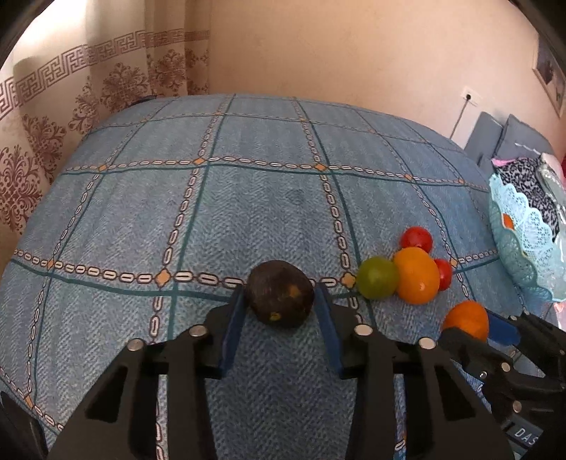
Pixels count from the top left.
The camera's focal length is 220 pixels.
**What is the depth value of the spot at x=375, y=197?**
The depth of the spot at x=375, y=197 is 20.5 cm.

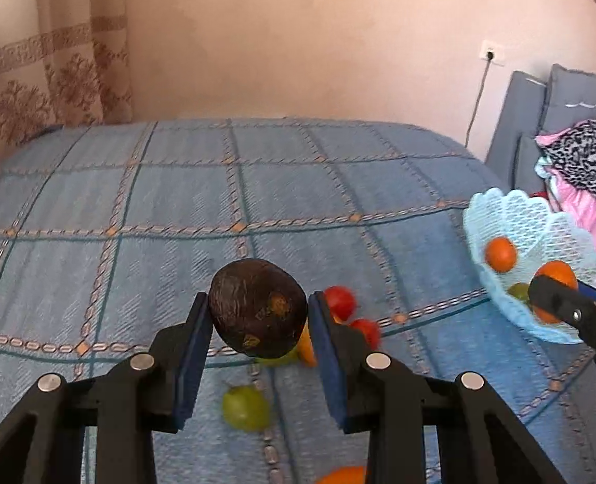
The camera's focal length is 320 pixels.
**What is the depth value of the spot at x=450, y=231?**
The depth of the spot at x=450, y=231 is 34.5 cm.

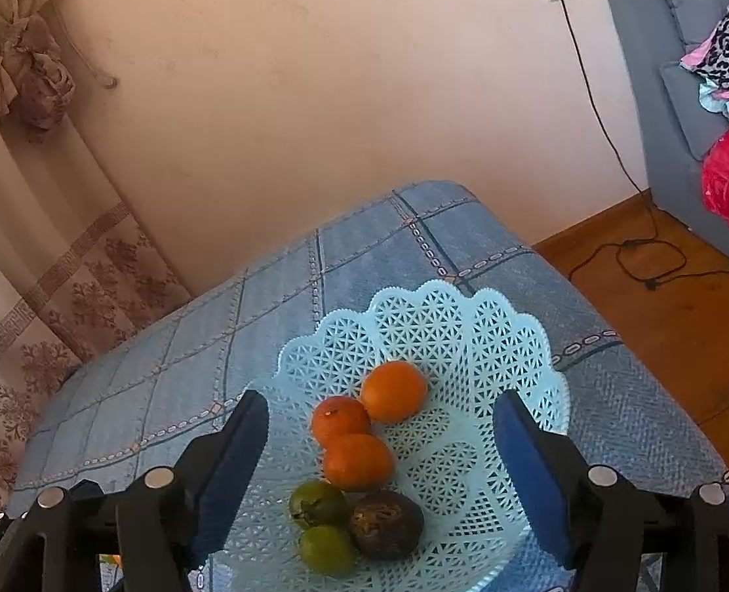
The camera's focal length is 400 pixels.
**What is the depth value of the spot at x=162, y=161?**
The depth of the spot at x=162, y=161 is 106.4 cm.

